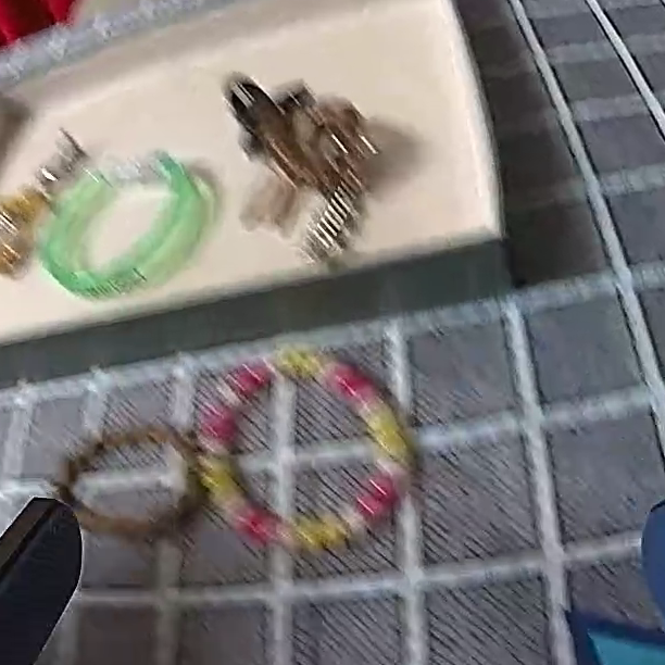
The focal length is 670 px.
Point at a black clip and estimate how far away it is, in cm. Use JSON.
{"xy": [306, 145], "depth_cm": 26.6}
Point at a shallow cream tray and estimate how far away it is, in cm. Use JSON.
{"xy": [203, 334], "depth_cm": 22.9}
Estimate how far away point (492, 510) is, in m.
0.18
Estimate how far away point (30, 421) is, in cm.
24.7
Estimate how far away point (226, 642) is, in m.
0.18
